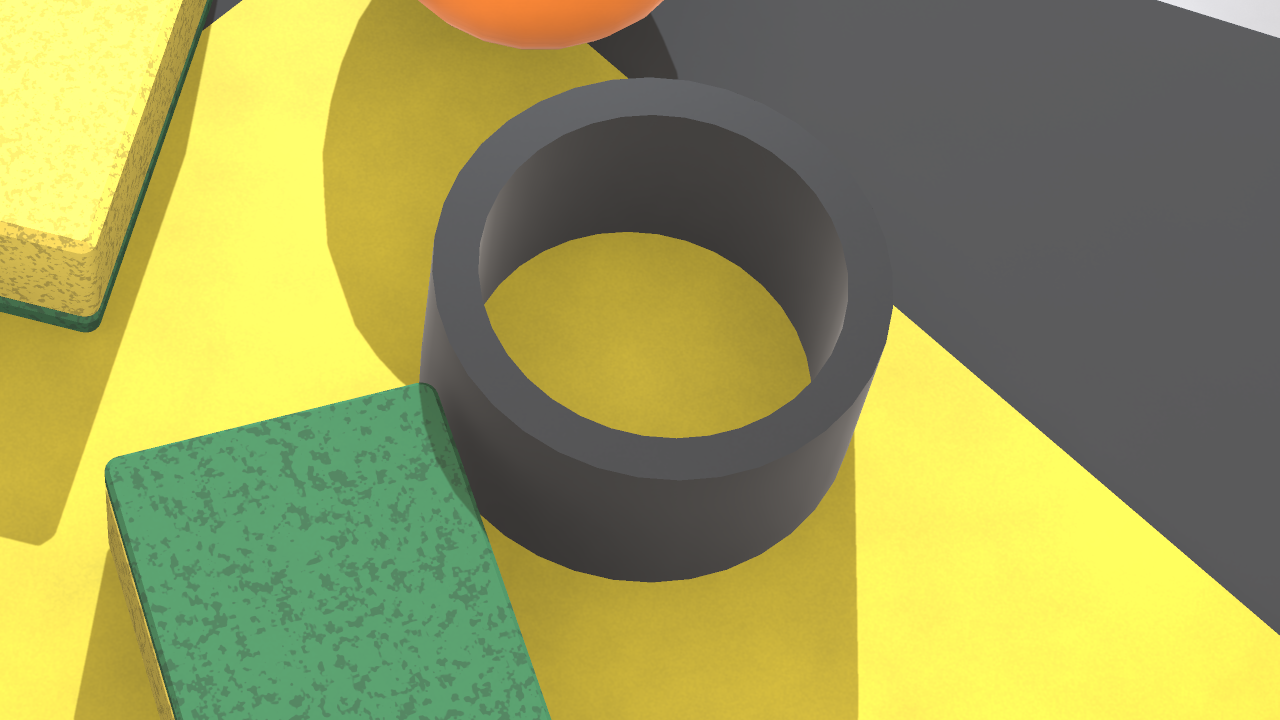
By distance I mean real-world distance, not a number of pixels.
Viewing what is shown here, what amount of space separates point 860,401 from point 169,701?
0.152 metres

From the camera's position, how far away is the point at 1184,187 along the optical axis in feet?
2.558

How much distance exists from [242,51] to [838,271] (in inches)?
5.97

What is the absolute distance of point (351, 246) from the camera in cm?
74.5

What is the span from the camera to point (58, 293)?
2.341ft

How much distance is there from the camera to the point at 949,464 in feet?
2.413

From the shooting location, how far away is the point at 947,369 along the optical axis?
74.7 cm

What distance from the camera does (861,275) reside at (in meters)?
0.700

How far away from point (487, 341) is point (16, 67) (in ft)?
0.394

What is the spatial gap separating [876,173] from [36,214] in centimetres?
19.2

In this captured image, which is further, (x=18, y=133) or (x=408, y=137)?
(x=408, y=137)

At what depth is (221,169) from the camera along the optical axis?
751 millimetres

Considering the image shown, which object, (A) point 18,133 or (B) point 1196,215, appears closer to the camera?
(A) point 18,133

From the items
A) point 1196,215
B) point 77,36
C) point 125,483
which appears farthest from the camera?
point 1196,215

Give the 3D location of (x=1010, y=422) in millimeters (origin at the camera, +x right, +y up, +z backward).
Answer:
(81, -14, -742)

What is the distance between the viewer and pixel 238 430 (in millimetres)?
682

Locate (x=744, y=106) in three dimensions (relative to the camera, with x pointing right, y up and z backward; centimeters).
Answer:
(2.2, 5.3, -71.6)

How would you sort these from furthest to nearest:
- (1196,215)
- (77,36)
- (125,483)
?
(1196,215) → (77,36) → (125,483)

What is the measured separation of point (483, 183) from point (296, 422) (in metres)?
0.063

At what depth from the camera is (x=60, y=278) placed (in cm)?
70.8

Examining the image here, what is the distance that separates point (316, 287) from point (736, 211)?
3.64 inches

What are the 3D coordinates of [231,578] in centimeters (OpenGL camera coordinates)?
(-8.0, -4.3, -66.6)
